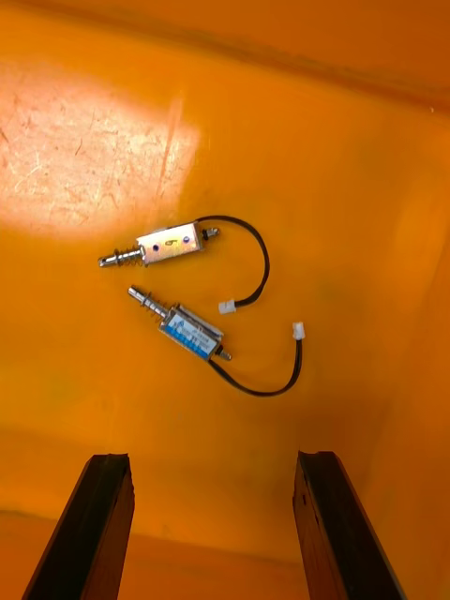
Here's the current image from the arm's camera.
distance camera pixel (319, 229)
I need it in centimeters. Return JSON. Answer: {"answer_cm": 19.3}
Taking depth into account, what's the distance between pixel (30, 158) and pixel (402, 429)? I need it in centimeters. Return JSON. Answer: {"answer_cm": 24.3}
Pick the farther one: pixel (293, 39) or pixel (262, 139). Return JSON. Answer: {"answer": "pixel (262, 139)"}
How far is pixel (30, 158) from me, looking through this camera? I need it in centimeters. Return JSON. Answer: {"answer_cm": 18.4}
